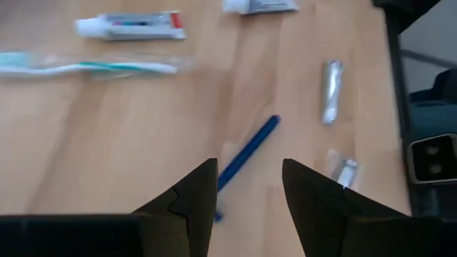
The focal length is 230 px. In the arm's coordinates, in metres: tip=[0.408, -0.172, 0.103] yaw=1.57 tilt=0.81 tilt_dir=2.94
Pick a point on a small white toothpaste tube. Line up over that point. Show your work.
Small white toothpaste tube: pixel (111, 27)
Where the gripper would land: (219, 202)
Error right in the image ≈ -0.112 m
Error up in the image ≈ 0.154 m
Image right, in the arm's axes = (cos(yaw), sin(yaw)) = (cos(1.57), sin(1.57)) = (0.001, 1.000)
Image up, in the arm's axes = (-sin(yaw), cos(yaw)) = (-1.000, 0.001)
Move = error right × image right + error up × image up = -0.112 × (0.001, 1.000) + 0.154 × (-1.000, 0.001) = (-0.154, -0.112) m
Goal = tip + move = (0.408, -0.172) + (-0.154, -0.112) = (0.254, -0.284) m
Distance to move = √((-0.154)² + (-0.112)²) = 0.190 m
Lined up already (within 0.02 m)? 0.190 ≥ 0.02, so no
